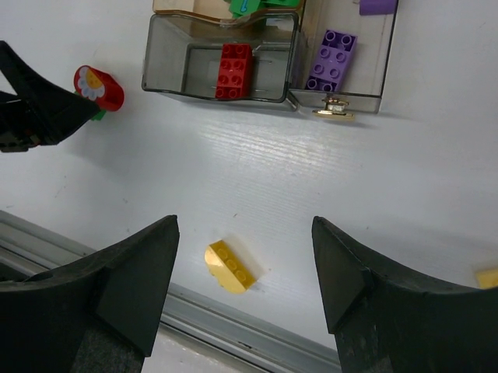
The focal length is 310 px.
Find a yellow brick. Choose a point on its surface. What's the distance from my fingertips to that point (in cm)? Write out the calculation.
Where the fingertips would meet: at (243, 223), depth ~ 14.9 cm
Yellow brick: at (226, 267), depth ~ 33.1 cm
Forward = object depth - fingertip depth = 33.1 - 14.9 = 18.2 cm
Right of the fingertips ~ -2.7 cm
Down from the fingertips ~ 7.1 cm
Distance = sqrt(forward**2 + right**2 + down**2) = sqrt(18.2**2 + (-2.7)**2 + 7.1**2) = 19.7 cm
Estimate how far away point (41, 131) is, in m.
0.31
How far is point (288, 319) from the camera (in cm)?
33.8
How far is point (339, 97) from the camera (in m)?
0.27
